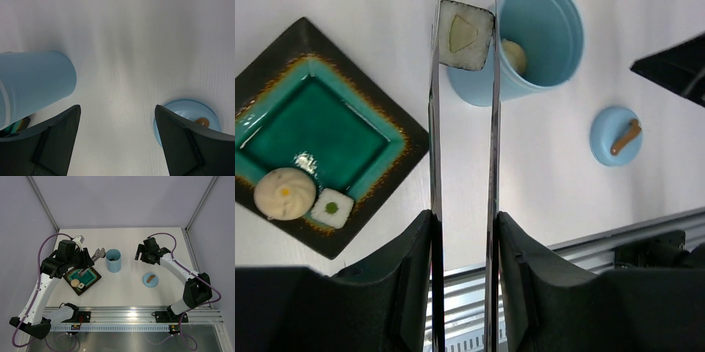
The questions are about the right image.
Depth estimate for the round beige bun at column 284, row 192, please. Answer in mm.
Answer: It's 307mm away.
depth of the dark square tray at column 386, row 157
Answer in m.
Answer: 0.376m, roughly.
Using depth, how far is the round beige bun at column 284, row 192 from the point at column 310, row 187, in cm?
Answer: 2.9cm
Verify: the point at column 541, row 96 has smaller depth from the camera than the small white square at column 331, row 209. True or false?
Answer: False.
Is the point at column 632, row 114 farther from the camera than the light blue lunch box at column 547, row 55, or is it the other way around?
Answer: The point at column 632, row 114 is more distant.
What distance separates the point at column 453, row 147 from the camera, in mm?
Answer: Estimated at 421mm.
